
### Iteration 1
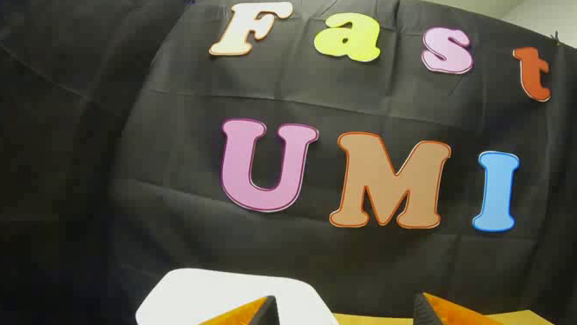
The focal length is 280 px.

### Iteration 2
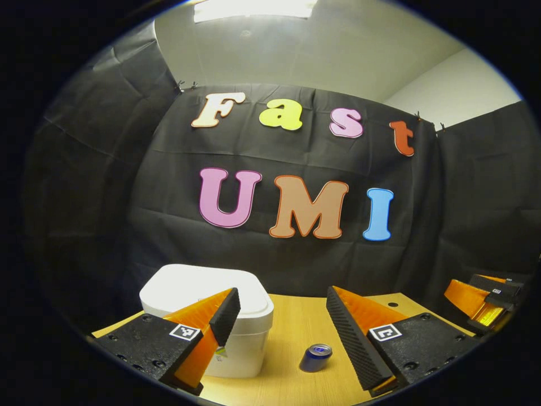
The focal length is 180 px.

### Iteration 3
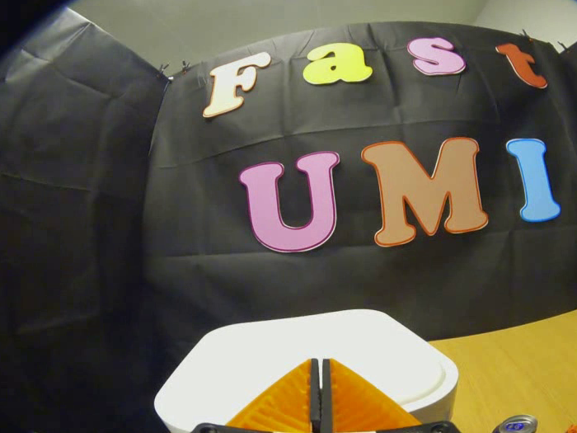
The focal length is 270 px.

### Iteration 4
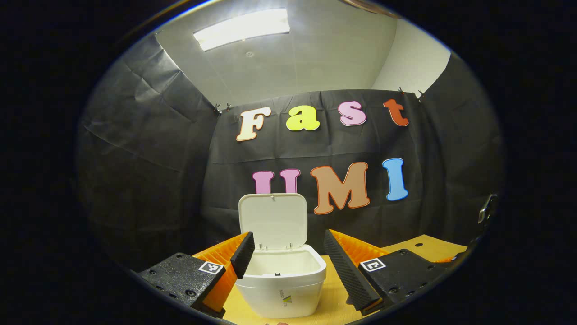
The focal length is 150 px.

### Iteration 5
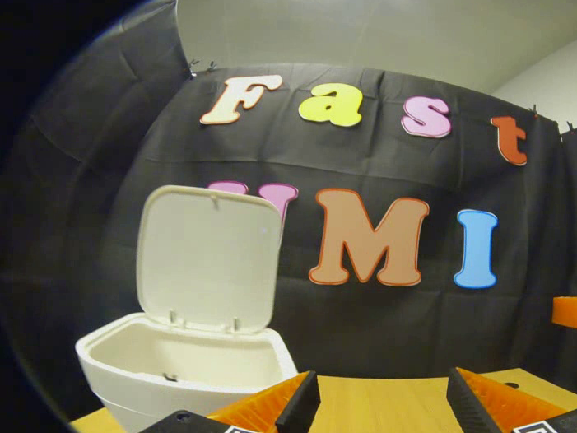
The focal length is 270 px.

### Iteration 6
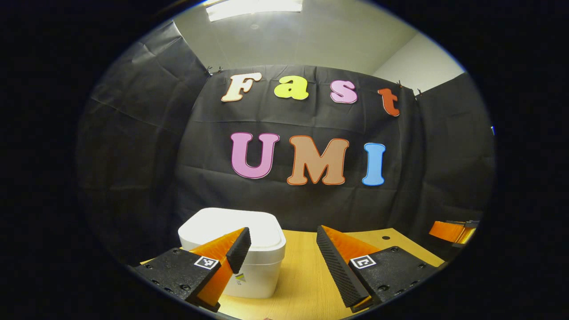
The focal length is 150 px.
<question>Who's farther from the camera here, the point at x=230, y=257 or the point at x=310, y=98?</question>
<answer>the point at x=310, y=98</answer>
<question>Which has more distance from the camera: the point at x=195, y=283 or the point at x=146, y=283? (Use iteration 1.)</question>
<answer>the point at x=146, y=283</answer>
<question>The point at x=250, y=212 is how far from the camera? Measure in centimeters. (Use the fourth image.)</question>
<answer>34.6 centimetres</answer>
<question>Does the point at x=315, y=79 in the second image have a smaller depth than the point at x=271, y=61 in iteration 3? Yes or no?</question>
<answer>no</answer>
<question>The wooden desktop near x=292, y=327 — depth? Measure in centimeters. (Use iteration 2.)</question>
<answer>45.0 centimetres</answer>
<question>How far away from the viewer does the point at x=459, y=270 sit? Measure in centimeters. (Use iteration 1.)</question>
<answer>64.3 centimetres</answer>
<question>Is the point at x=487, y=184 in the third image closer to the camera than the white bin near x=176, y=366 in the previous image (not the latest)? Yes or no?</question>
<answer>no</answer>
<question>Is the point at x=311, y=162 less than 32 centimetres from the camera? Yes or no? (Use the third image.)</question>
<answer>no</answer>
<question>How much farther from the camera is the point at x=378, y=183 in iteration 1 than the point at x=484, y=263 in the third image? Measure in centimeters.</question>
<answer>17.7 centimetres</answer>
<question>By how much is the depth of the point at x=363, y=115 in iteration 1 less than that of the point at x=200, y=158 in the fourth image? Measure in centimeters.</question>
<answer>11.7 centimetres</answer>
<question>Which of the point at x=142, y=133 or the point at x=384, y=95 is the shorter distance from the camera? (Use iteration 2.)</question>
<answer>the point at x=142, y=133</answer>
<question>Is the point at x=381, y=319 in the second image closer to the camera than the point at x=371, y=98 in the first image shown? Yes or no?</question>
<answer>yes</answer>
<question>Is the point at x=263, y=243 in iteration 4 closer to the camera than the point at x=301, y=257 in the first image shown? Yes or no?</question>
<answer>yes</answer>
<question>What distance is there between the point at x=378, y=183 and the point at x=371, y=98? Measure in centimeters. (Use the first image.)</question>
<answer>28.6 centimetres</answer>
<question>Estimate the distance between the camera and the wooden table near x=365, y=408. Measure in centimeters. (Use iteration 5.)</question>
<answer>41.6 centimetres</answer>
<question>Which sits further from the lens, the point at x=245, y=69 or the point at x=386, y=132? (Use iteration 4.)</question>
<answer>the point at x=245, y=69</answer>
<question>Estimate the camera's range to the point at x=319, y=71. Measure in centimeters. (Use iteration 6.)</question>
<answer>76.8 centimetres</answer>
